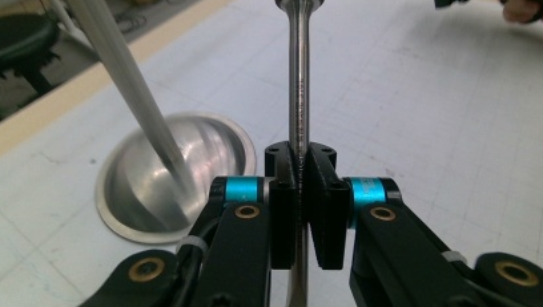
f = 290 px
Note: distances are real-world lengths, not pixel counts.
Prompt: Find the distance between the spot at pixel (196, 31) and the spot at pixel (382, 140).
Response: ~0.319 m

Prompt: Along the camera's optical axis, how much farther is the spot at pixel (36, 51) than the spot at pixel (196, 31)?
Response: ~0.453 m

Prompt: Given the spot at pixel (497, 45) and the spot at pixel (168, 17), return the one farther from the camera.
Response: The spot at pixel (168, 17)

